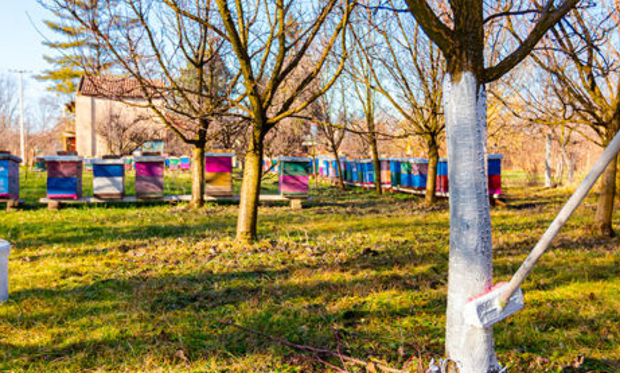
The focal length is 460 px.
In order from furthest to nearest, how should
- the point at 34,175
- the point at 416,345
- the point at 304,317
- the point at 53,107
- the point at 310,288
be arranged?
the point at 53,107, the point at 34,175, the point at 310,288, the point at 304,317, the point at 416,345

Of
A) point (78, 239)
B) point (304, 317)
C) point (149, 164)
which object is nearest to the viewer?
point (304, 317)

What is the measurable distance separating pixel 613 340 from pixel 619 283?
5.39ft

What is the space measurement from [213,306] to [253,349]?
1.05 m

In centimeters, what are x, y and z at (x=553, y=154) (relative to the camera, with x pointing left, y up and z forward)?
(-1303, 173, 2392)

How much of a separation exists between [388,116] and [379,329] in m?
15.1

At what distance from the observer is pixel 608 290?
4271 mm

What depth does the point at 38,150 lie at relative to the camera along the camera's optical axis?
38248 mm

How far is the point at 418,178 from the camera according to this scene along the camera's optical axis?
13762 mm

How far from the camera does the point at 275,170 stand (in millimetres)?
26589

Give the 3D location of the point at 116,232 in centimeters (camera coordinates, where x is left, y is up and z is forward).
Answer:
(323, -76, 787)

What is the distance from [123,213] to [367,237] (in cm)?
578

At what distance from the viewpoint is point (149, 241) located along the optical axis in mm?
7031

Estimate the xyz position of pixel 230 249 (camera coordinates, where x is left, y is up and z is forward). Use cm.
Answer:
(107, -85, 634)

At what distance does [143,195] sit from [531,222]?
8871 millimetres

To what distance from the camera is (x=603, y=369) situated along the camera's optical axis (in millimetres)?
2702

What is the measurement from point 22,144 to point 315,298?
3773cm

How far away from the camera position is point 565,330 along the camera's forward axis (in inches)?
132

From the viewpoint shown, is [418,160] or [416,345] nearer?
[416,345]

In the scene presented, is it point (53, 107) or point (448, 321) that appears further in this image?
point (53, 107)

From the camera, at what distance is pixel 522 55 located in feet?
8.36

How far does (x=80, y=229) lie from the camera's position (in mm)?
8121

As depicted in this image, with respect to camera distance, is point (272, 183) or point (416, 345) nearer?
point (416, 345)
